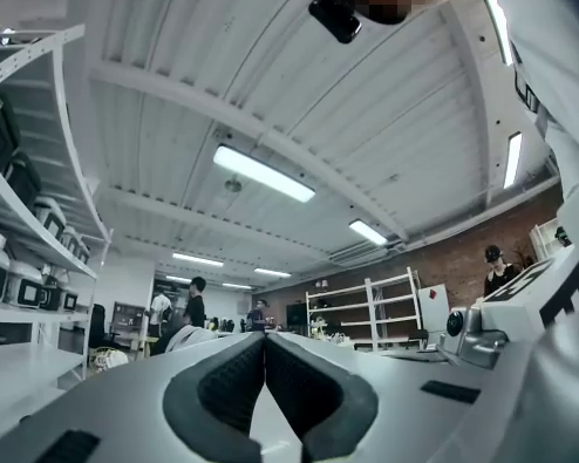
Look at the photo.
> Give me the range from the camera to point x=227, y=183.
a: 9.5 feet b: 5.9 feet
b
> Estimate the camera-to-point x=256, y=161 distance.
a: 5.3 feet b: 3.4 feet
a
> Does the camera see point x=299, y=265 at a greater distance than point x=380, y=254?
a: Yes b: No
a
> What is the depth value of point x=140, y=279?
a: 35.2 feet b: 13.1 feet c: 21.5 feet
b
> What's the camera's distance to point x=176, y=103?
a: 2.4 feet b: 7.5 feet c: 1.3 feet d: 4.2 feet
d
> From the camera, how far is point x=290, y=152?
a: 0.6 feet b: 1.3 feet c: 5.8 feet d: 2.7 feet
c
